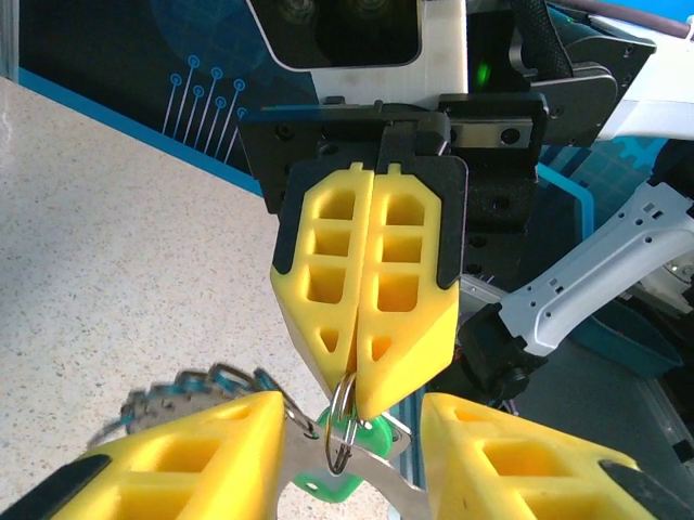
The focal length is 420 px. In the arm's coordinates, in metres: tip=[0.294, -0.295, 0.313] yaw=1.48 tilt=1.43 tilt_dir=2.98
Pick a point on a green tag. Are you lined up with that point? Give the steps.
Green tag: at (376, 436)
Where the gripper would land if lowered vertically: (345, 422)
Offset right in the image ≈ 0.018 m
Offset up in the image ≈ 0.011 m (as if seen from straight overhead; perspective puts the point's pixel below the landing spot)
Image right, in the arm's axes = (cos(yaw), sin(yaw)) = (cos(1.48), sin(1.48)) = (0.091, 0.996)
Image up, in the arm's axes = (-sin(yaw), cos(yaw)) = (-0.996, 0.091)
Move = offset right × image right + offset up × image up = 0.018 × (0.091, 0.996) + 0.011 × (-0.996, 0.091) = (-0.009, 0.019) m
New position = tip + move = (0.294, -0.295) + (-0.009, 0.019) = (0.285, -0.276) m
Length of the move = √((-0.009)² + 0.019²) = 0.021 m
Lined up (within 0.02 m)? 0.021 ≥ 0.02, so no
